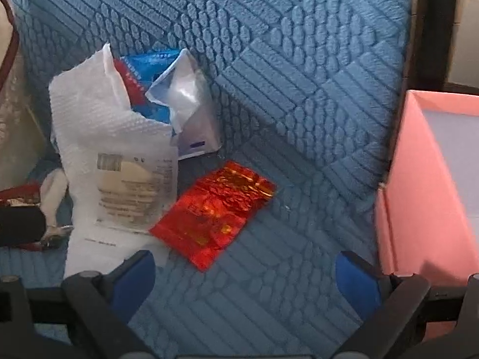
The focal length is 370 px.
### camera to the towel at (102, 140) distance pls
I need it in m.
I'd say 0.286 m.

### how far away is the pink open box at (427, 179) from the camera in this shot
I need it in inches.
It's 7.1 in away.

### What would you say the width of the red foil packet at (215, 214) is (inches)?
Looks like 2.3 in.

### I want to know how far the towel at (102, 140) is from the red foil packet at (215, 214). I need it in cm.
Estimated: 11.2 cm.

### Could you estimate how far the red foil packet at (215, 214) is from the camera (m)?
Maybe 0.293 m.

